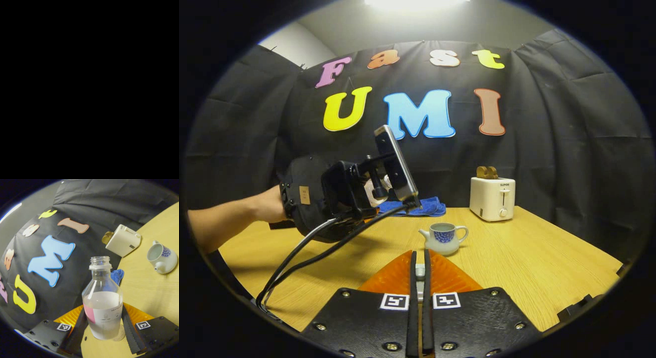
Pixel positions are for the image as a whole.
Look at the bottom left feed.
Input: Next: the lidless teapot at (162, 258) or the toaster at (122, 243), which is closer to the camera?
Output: the lidless teapot
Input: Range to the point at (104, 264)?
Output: ~10.8 cm
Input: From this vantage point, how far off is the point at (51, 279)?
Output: ~54.8 cm
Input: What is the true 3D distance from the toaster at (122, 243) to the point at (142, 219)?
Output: ~39.3 cm
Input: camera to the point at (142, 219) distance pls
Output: ~44.2 cm
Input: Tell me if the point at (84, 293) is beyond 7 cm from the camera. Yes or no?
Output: yes
